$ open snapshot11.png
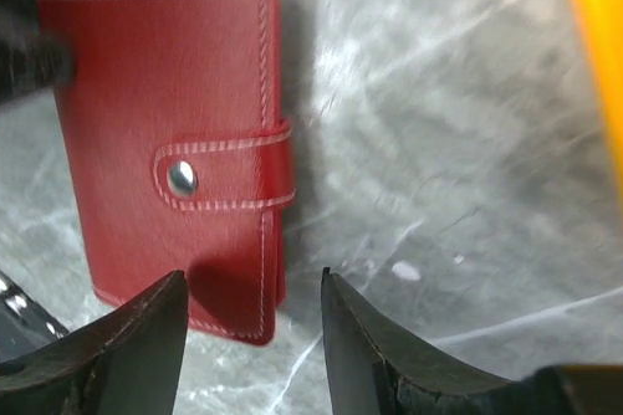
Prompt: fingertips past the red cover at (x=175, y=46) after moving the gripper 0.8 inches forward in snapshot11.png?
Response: Nope.

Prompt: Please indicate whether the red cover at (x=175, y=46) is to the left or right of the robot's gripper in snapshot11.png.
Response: left

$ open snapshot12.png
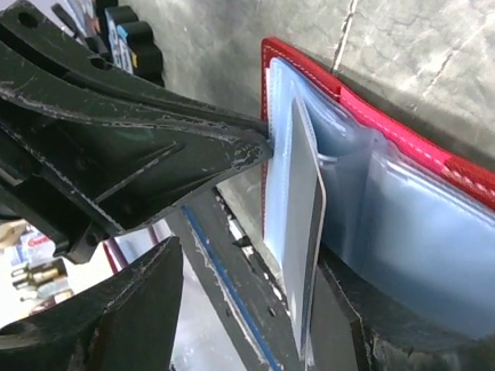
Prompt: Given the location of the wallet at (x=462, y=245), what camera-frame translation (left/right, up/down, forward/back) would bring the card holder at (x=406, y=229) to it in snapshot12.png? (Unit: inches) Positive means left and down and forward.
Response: [-0.3, 0.1, -0.6]

